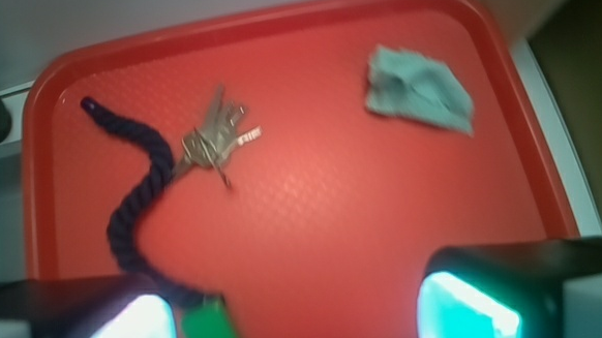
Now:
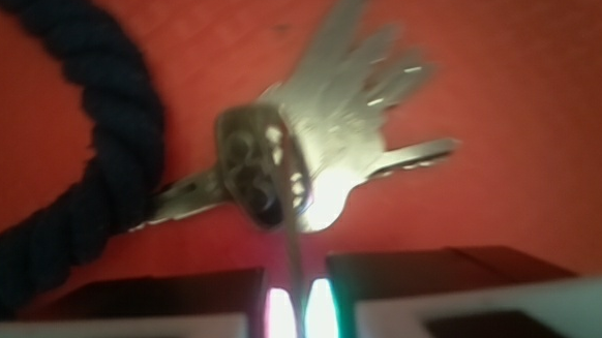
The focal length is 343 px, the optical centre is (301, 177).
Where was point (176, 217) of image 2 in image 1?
[181, 174]
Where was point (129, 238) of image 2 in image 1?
[170, 183]
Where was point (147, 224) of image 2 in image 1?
[175, 176]
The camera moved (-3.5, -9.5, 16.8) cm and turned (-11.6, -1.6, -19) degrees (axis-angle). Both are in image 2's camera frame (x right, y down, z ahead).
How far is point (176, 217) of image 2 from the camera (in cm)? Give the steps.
Match in image 1: (181, 174)
Lens distortion: small
With the camera's turn undone = (181, 174) rotated by (11.6, 1.6, 19) degrees = (207, 66)
Shift in y = 66 - 217 = -151 px
Pixels from centre = 66 - 177 = -111 px
Depth = (focal length * move down - pixels from centre * move ahead) / shift = (343 * (-9.5) - (-111) * 16.8) / (-151) = (-3258.5 - (-1864.8)) / (-151) = -1393.7 / (-151) = 9.2 cm
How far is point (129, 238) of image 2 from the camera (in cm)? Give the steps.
Match in image 1: (170, 183)
Lens distortion: small
With the camera's turn undone = (170, 183) rotated by (11.6, 1.6, 19) degrees = (194, 72)
Shift in y = 72 - 238 = -166 px
Pixels from centre = 72 - 177 = -105 px
Depth = (focal length * move down - pixels from centre * move ahead) / shift = (343 * (-9.5) - (-105) * 16.8) / (-166) = (-3258.5 - (-1764)) / (-166) = -1494.5 / (-166) = 9.0 cm
